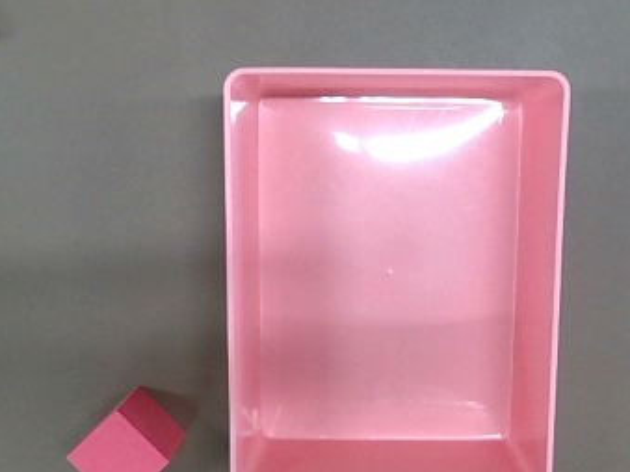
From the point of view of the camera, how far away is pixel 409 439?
0.62m

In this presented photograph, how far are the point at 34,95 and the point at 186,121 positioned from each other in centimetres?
12.8

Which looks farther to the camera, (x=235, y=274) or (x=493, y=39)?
(x=493, y=39)

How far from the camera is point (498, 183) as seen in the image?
59.0 centimetres

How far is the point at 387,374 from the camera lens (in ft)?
2.03

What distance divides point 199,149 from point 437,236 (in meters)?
0.21

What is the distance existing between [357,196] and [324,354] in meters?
0.14

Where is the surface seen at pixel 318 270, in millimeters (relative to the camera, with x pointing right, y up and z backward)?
(4, -29, -611)

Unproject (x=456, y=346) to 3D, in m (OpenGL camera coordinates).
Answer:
(0.121, -0.095, -0.610)

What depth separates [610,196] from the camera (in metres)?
0.59

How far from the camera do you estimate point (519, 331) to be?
1.937 feet

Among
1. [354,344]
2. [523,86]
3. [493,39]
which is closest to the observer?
[523,86]

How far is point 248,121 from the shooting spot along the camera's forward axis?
566 mm

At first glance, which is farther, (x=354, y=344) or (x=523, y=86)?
(x=354, y=344)

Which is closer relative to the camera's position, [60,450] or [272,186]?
[272,186]

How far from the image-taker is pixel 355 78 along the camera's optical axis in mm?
513

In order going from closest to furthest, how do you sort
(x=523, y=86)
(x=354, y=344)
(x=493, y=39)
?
1. (x=523, y=86)
2. (x=493, y=39)
3. (x=354, y=344)

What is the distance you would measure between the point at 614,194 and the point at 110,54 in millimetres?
432

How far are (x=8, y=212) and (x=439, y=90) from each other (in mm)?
375

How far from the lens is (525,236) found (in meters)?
0.57

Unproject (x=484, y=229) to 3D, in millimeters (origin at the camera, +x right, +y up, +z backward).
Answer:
(142, 5, -596)

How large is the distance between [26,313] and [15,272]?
0.04 meters

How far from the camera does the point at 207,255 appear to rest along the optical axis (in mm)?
616
